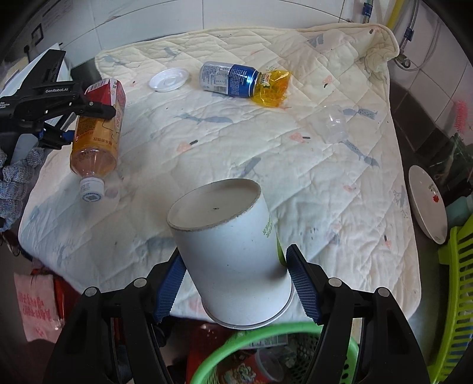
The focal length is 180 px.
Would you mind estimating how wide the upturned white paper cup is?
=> 56 millimeters
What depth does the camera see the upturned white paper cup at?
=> 86 millimeters
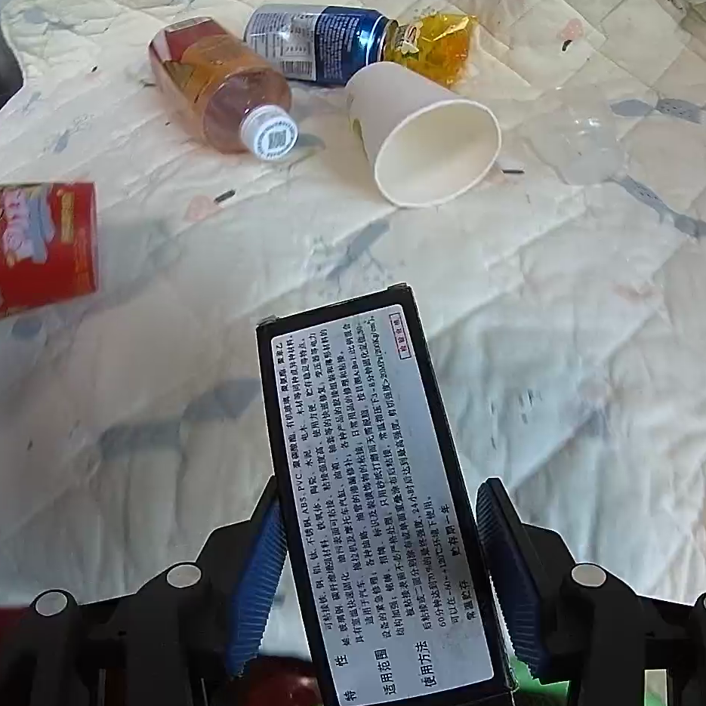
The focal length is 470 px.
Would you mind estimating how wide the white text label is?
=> 35 millimeters
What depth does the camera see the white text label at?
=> 99 millimeters
